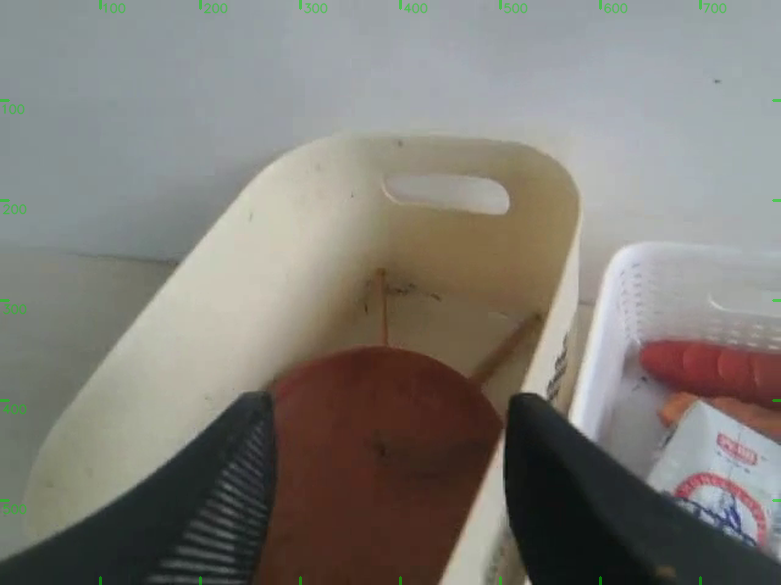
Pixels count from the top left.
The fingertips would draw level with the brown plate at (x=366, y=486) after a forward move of 15 centimeters.
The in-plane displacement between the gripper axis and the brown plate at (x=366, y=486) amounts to 1 centimeter left and 14 centimeters down.
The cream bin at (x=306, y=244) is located 24 centimeters from the end effector's fingertips.
